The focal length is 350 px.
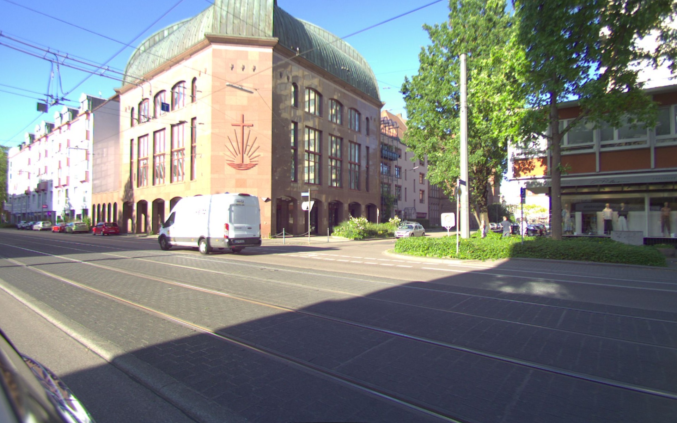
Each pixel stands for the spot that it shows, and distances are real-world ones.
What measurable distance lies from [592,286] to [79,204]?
59.5 m

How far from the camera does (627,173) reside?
18404 mm

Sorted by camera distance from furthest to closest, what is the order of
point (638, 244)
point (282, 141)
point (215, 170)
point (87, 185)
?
point (87, 185), point (282, 141), point (215, 170), point (638, 244)

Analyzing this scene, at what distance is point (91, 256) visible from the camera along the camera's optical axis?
46.6 feet

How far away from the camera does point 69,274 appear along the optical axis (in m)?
9.32

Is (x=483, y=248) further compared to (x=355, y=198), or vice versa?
(x=355, y=198)

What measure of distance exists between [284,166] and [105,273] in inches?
876

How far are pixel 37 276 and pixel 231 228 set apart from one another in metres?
6.63

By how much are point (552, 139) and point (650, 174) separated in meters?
4.78

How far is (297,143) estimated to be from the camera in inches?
1280

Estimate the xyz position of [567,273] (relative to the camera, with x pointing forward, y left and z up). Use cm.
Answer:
(1115, -743, -194)

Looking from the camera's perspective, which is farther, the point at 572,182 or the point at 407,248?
the point at 572,182

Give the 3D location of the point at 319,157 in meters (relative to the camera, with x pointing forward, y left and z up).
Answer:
(35.51, 1.36, 5.21)

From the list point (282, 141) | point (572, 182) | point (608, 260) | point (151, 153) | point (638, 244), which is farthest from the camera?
point (151, 153)

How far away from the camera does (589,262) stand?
12.8 m

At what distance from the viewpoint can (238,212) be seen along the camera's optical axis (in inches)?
568

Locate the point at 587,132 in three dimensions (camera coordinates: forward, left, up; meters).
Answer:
(19.41, -14.06, 4.18)

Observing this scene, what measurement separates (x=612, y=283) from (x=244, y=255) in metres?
13.1

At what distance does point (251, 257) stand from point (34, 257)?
805 cm

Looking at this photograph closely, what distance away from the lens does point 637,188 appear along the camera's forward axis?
19.9 metres

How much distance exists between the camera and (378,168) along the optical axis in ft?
147

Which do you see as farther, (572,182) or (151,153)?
(151,153)

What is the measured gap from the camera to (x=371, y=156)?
43.3 m
